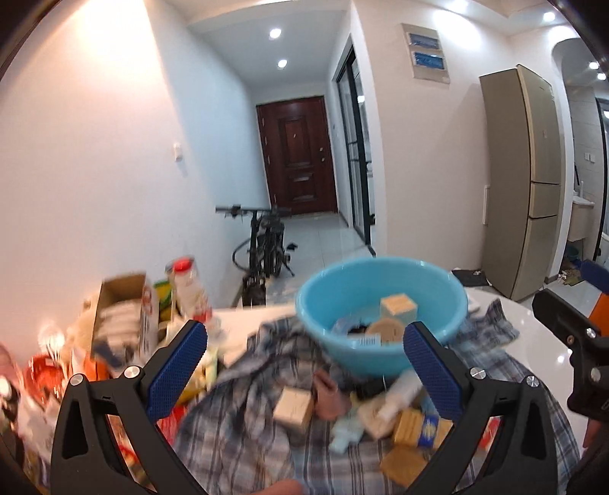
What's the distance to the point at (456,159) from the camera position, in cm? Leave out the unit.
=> 133.8
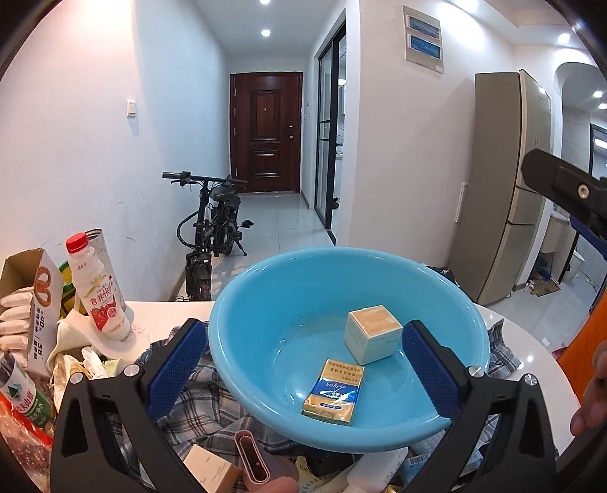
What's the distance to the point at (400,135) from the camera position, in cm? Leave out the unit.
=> 123.7
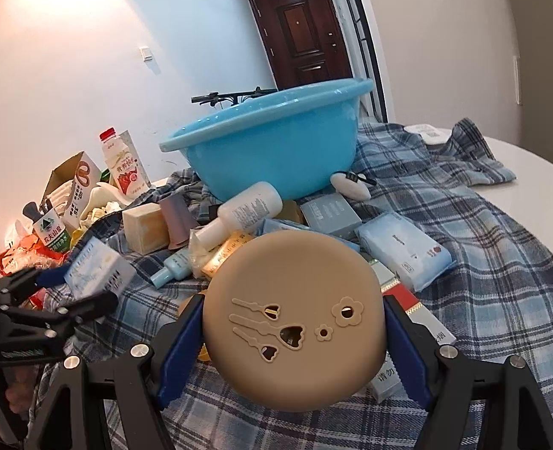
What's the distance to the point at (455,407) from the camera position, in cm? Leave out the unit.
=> 4.3
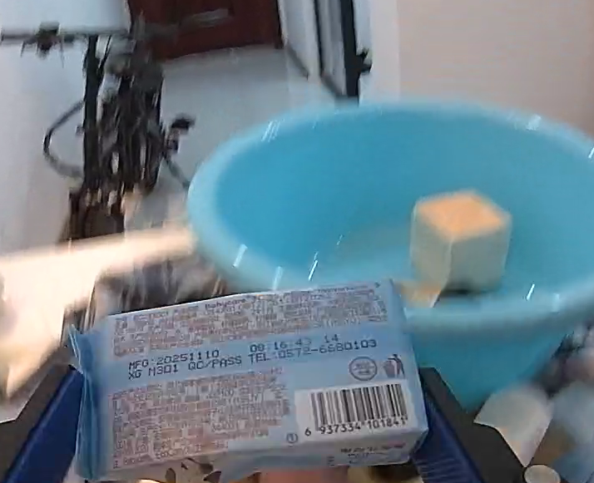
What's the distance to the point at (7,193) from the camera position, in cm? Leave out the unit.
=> 136.7
